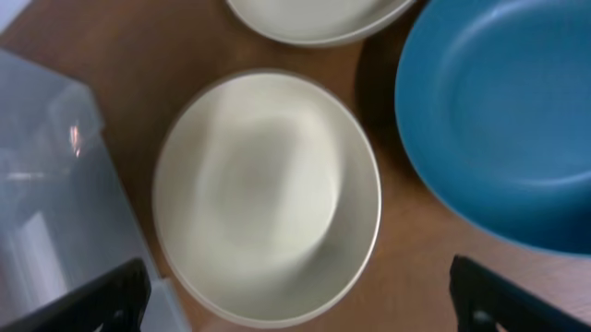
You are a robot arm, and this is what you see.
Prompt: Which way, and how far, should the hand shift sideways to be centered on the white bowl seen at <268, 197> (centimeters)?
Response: 2.5 cm to the left.

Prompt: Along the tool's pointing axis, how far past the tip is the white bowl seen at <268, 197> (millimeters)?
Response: 175 mm.

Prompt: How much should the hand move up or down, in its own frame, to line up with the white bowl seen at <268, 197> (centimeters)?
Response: 7.6 cm down.

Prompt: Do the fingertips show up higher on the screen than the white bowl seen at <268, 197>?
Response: No.

